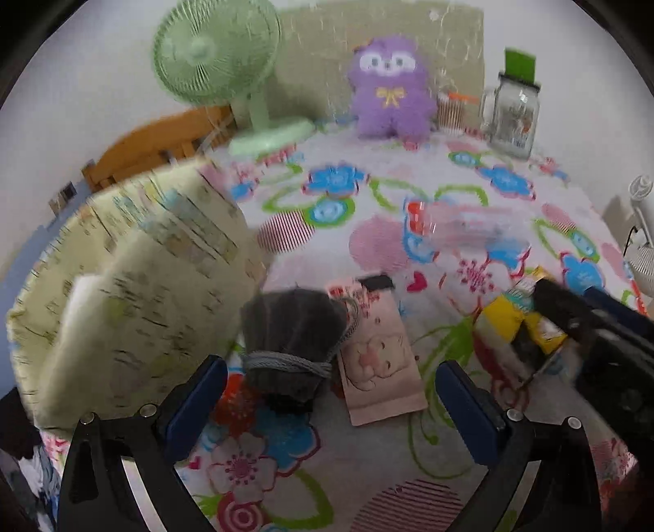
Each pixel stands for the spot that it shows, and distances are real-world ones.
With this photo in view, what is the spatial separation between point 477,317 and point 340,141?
33.3 cm

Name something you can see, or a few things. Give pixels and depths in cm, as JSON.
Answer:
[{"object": "flowered tablecloth", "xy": [368, 458], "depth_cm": 10.0}, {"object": "yellow gift bag", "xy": [135, 278], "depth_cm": 7.3}, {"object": "pink packet", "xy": [376, 360], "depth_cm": 12.3}, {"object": "grey drawstring pouch", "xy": [294, 327], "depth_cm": 10.6}]

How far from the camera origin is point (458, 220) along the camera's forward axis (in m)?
0.163

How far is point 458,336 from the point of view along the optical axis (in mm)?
133

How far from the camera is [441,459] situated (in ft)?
0.302

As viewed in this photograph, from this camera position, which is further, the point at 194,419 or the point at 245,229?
the point at 245,229

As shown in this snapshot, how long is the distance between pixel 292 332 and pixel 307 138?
392mm

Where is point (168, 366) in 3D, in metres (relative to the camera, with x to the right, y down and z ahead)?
(-0.071, 0.035, 0.090)

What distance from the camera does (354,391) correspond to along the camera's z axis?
117 millimetres

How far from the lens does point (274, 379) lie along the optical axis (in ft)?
0.323

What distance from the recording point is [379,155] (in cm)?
29.7

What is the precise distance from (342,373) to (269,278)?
0.092 m

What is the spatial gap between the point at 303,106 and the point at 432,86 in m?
0.274

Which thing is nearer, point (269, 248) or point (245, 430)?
point (245, 430)

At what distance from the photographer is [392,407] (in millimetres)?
110

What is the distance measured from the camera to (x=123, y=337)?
67 millimetres

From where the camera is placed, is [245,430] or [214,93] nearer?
[245,430]

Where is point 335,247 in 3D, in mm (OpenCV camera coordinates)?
(5, -29, 192)
